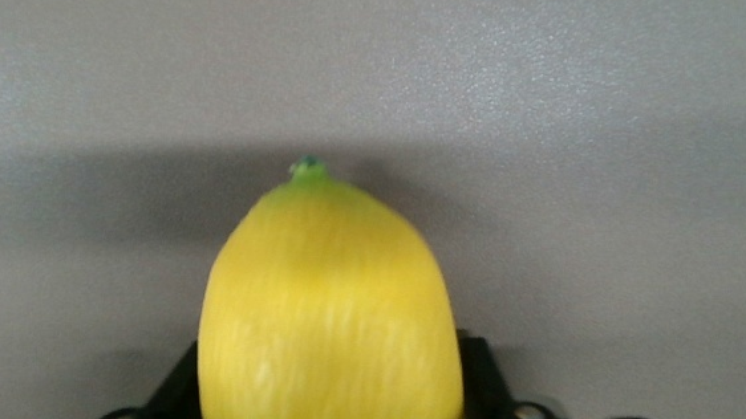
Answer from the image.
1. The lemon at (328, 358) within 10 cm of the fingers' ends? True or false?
True.
